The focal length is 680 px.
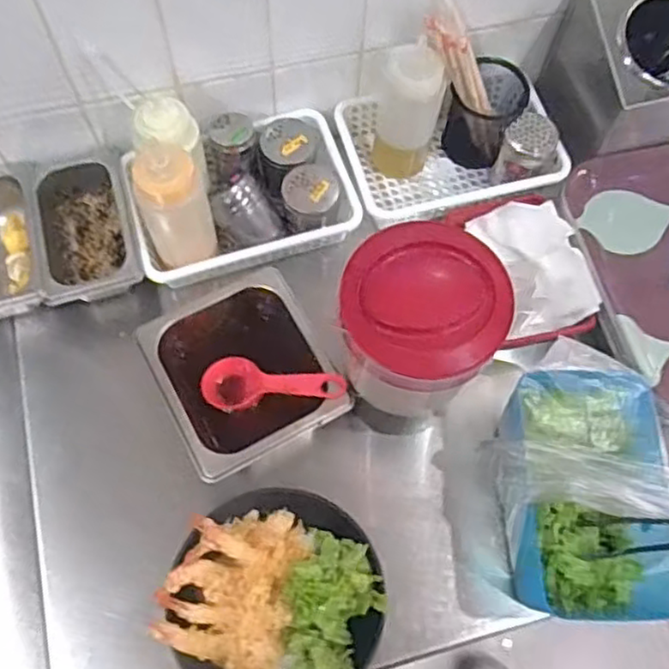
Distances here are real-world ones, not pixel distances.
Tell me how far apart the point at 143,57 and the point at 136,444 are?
1.461 ft

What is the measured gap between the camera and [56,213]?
2.628 feet

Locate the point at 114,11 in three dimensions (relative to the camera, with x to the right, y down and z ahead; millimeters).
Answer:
(-204, -299, 634)

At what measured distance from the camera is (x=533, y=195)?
2.630ft

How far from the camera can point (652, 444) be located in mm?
614

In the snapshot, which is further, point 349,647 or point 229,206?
point 229,206

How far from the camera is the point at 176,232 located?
0.719 meters

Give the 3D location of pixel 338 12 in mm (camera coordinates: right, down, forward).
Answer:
(4, -329, 699)

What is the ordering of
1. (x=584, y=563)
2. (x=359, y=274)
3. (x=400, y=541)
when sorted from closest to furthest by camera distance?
1. (x=359, y=274)
2. (x=584, y=563)
3. (x=400, y=541)

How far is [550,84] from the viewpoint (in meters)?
0.889

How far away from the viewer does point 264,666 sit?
58.0cm

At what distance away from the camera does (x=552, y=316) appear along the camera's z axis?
0.770 m

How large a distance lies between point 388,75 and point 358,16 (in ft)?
0.224

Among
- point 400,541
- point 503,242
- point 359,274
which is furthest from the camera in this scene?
point 503,242

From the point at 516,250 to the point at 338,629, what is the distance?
0.450 m

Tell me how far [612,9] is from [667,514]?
535 millimetres

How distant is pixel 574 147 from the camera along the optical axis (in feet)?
2.672

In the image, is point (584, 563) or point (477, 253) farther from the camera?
point (584, 563)

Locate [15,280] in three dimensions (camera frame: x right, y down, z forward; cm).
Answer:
(-35.5, -6.1, 76.1)

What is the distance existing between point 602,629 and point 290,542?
1.178m

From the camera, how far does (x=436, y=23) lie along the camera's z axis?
26.88 inches

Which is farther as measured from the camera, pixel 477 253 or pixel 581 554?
pixel 581 554

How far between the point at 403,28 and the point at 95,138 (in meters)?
0.360
